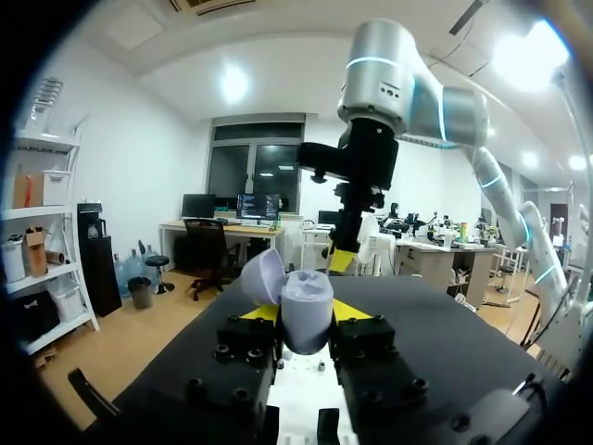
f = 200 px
The vector from the surface at (197, 197) to the surface at (251, 120) has a length of 1.53 m.
Between the surface at (232, 273) and the surface at (251, 120), the object deeper in the scene is the surface at (251, 120).
The surface at (286, 96) lies at roughly 2.21 m from the camera.
The distance of the surface at (232, 273) from the surface at (286, 96) is about 2.48 m.
